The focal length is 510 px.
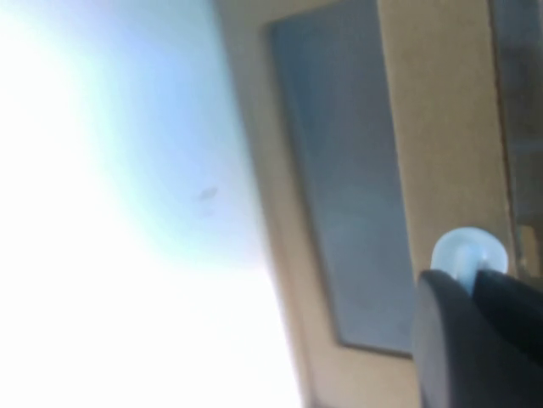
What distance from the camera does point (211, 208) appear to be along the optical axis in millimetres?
283

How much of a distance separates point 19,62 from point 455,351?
20.2cm

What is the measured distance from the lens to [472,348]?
80 mm

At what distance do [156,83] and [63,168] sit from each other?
0.225 ft

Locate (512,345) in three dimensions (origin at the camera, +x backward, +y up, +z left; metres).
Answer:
(-0.083, -0.022, -0.040)

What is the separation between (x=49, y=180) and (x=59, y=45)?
6.0cm

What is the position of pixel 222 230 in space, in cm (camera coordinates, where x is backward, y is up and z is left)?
(-28.8, -1.2, 2.4)

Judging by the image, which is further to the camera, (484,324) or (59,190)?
(59,190)

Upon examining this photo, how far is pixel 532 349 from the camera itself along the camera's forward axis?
0.089m

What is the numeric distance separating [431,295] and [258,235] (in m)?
0.205

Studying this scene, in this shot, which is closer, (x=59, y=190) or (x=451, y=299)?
(x=451, y=299)

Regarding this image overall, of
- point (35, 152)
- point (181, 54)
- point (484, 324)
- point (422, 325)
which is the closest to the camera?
point (484, 324)

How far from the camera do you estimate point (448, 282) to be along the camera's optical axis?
106 mm

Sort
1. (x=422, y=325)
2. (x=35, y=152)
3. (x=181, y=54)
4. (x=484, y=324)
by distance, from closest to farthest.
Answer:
(x=484, y=324) < (x=422, y=325) < (x=35, y=152) < (x=181, y=54)

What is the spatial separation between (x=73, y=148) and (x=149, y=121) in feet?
0.144

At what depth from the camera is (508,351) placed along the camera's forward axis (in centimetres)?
8.0

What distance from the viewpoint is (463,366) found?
0.075 meters

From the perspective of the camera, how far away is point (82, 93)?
23.2 centimetres

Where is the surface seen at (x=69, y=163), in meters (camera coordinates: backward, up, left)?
(-0.224, 0.020, 0.085)

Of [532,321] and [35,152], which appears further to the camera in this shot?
[35,152]

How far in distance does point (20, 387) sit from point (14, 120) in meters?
0.106

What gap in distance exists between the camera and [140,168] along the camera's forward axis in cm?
25.1

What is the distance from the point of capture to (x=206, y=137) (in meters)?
0.283
